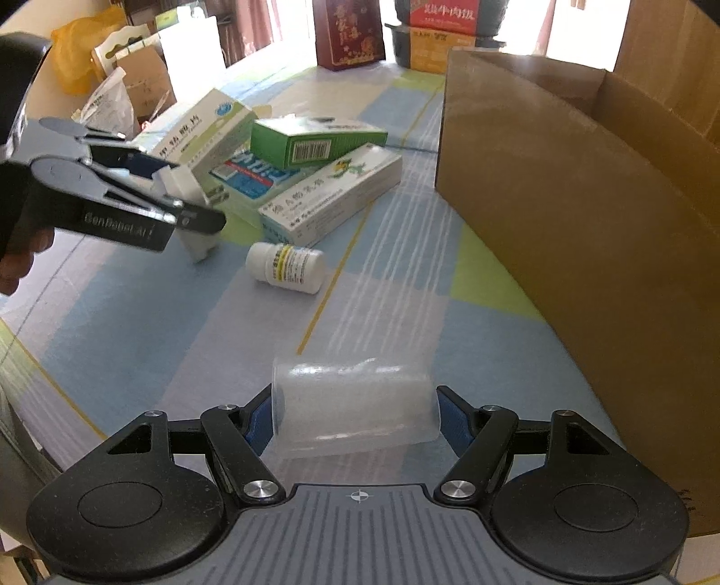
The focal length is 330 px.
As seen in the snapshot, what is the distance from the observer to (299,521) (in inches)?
1.96

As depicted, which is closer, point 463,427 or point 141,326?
point 463,427

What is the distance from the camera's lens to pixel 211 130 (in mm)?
251

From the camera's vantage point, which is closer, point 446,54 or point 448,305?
point 448,305

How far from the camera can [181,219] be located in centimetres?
16.9

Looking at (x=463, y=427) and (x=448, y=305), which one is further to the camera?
(x=448, y=305)

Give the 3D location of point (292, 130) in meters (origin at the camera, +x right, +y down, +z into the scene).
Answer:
(-0.049, -0.144, 0.234)

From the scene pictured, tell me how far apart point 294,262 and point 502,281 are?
134mm

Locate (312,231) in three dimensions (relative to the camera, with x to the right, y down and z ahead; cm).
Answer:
(-2.9, -5.5, 22.3)

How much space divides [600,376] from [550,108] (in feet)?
0.494

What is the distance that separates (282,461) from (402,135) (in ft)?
1.030

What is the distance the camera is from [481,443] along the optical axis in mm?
74

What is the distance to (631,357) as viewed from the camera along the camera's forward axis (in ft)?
0.431

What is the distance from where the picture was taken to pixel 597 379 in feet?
0.522

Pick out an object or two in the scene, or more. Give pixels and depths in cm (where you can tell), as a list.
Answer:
- adapter [180,185]: 18.8 cm
- pill bottle [286,268]: 20.0 cm
- clear plastic cup [353,405]

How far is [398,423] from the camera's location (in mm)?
124

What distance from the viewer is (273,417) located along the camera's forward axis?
0.386ft

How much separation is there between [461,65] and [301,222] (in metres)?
0.153
